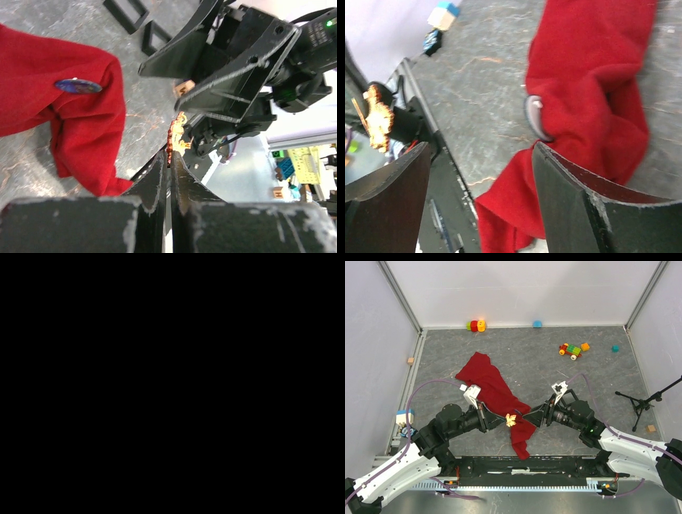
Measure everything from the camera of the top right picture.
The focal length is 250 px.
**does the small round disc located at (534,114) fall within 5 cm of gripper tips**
no

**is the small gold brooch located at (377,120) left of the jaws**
yes

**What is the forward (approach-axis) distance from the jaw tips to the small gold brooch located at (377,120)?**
2.4 cm

